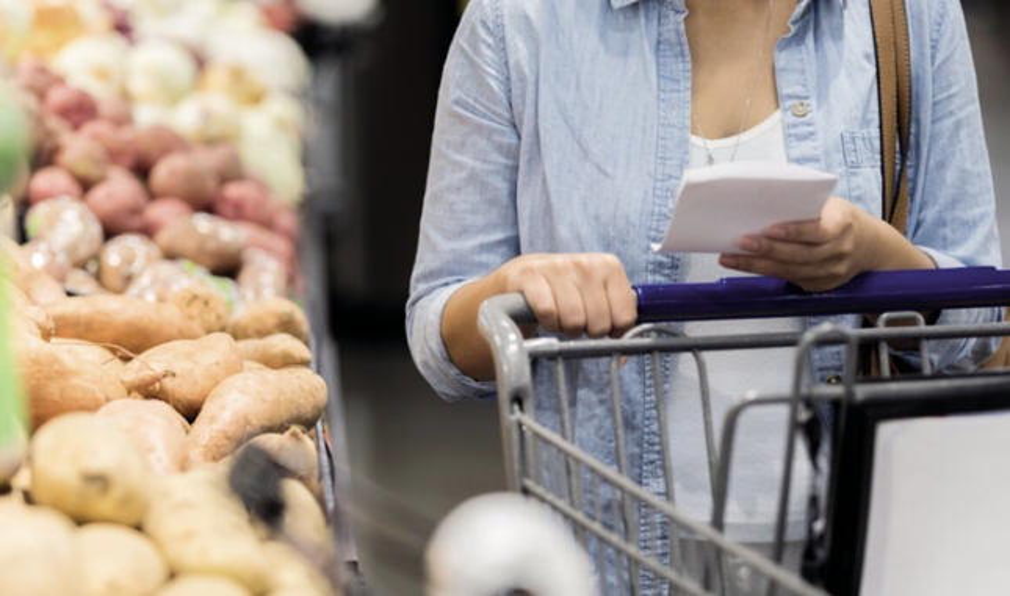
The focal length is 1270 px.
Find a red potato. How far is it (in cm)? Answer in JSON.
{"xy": [183, 179], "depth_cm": 140.0}
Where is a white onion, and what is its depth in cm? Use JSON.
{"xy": [94, 63], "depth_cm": 148.4}
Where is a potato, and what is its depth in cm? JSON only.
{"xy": [121, 321], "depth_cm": 105.7}
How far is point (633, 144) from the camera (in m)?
0.94
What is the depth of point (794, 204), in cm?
71.1
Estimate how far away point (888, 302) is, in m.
0.78
